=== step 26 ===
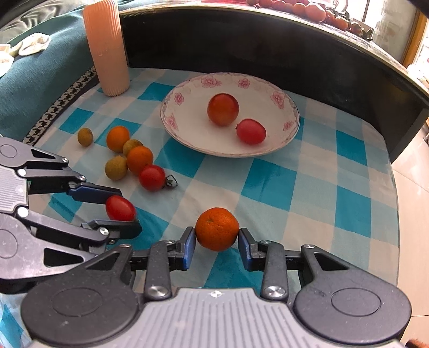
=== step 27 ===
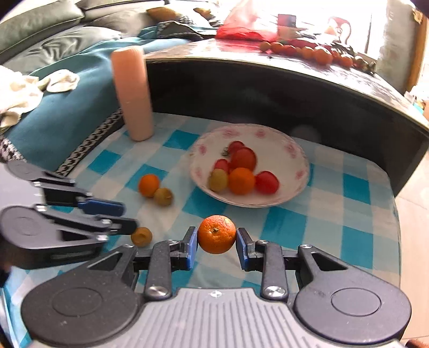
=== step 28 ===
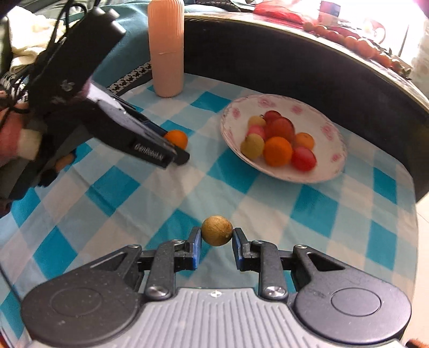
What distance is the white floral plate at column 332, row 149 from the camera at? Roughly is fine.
24 cm.
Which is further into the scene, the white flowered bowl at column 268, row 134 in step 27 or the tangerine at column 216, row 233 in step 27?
The white flowered bowl.
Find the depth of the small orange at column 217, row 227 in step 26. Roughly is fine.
13 cm.
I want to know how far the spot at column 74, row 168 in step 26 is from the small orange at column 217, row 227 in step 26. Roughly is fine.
21 cm.
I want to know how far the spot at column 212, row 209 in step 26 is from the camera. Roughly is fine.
14 cm.
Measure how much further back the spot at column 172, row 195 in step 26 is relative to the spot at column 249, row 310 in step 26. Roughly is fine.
16 cm.
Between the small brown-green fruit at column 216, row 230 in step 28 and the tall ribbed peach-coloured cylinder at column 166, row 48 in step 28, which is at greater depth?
The tall ribbed peach-coloured cylinder.
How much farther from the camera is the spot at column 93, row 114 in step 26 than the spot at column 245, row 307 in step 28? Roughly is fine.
22 cm.
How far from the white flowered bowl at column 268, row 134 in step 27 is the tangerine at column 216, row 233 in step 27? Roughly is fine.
25 cm.
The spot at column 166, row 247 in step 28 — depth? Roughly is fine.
9 cm.
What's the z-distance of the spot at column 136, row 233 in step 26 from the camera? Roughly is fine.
15 cm.
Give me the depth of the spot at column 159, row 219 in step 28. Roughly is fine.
20 cm.
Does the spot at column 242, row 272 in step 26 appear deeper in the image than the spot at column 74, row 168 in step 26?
Nope.
